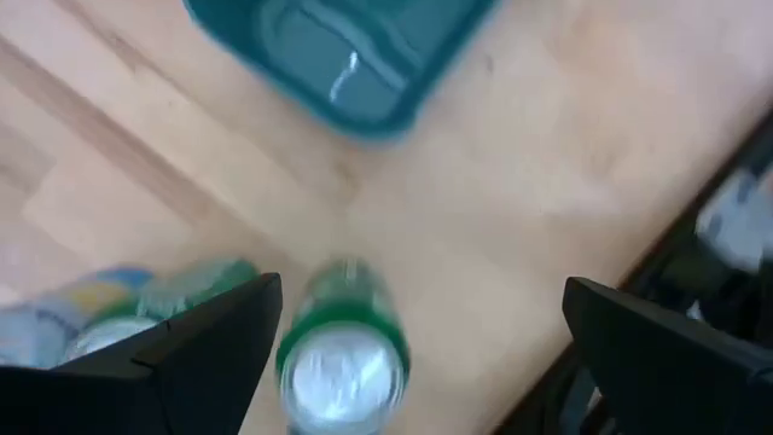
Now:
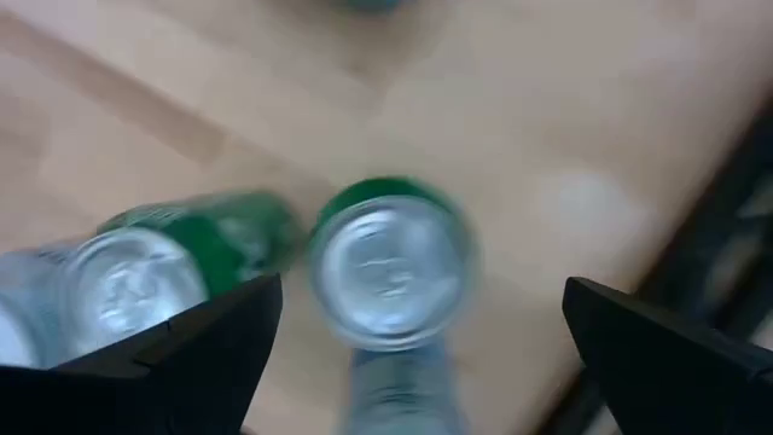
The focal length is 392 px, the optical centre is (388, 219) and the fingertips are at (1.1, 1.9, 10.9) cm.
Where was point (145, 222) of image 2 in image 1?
[153, 314]
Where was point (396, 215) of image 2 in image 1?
[351, 340]
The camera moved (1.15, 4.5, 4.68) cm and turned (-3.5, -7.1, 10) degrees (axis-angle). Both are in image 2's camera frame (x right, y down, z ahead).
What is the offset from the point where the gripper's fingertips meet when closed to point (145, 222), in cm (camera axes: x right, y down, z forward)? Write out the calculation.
Match in image 1: (153, 314)
Lens distortion: small
Corrected for the turn = (153, 314) rotated by (3.5, 7.1, -10) degrees = (234, 316)
Parallax in y = 316 - 222 = 94 px
Pixels from centre = 316 - 219 = 97 px
Depth = (focal length * move down - pixels from centre * move ahead) / parallax = (392 * 4.5 - 97 * 4.68) / 94 = (1764 - 453.96) / 94 = 1310.04 / 94 = 13.9 cm
Right of the camera = (x - centre x) * depth / focal length = (145 - 388) * 13.9 / 392 = -8.6 cm
Down from the camera = (y - centre y) * depth / focal length = (222 - 219) * 13.9 / 392 = 0.1 cm
From the fingertips = (right, down, depth) - fingertips = (-8.6, 0.1, 13.9) - (1.1, 1.9, 10.9) = (-9.7, -1.8, 3.0) cm
Between the fingers? no
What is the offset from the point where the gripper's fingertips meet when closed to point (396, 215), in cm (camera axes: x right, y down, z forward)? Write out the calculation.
Match in image 1: (351, 340)
Lens distortion: small
Corrected for the turn = (351, 340) rotated by (3.5, 7.1, -10) degrees = (419, 315)
Parallax in y = 315 - 215 = 100 px
Pixels from centre = 315 - 219 = 96 px
Depth = (focal length * move down - pixels from centre * move ahead) / parallax = (392 * 4.5 - 96 * 4.68) / 100 = (1764 - 449.28) / 100 = 1314.72 / 100 = 13.1 cm
Right of the camera = (x - centre x) * depth / focal length = (396 - 388) * 13.1 / 392 = 0.3 cm
Down from the camera = (y - centre y) * depth / focal length = (215 - 219) * 13.1 / 392 = -0.1 cm
From the fingertips = (right, down, depth) - fingertips = (0.3, -0.1, 13.1) - (1.1, 1.9, 10.9) = (-0.8, -2.0, 2.2) cm
Between the fingers? no
